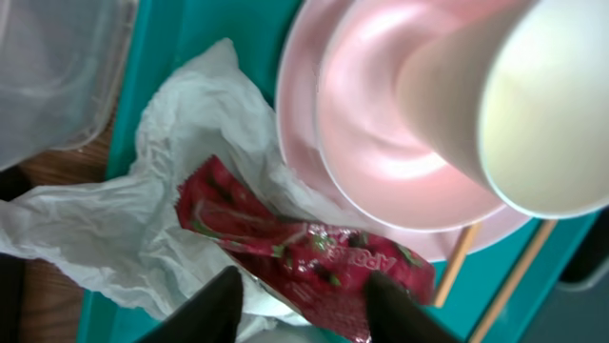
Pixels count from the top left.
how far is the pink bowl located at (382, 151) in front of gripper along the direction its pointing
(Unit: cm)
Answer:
10.1 centimeters.
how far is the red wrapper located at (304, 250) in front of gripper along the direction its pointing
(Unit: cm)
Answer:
4.1 centimeters.
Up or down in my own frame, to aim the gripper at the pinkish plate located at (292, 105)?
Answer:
Up.
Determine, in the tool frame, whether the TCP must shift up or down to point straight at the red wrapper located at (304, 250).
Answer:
Down.
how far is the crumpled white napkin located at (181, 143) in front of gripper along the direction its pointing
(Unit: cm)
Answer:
7.7 centimeters.
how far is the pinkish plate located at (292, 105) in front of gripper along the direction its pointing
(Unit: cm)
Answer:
8.8 centimeters.
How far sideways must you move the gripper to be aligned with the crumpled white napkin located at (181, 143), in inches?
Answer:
Left 2.5 inches.
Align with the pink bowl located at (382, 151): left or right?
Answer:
Right.
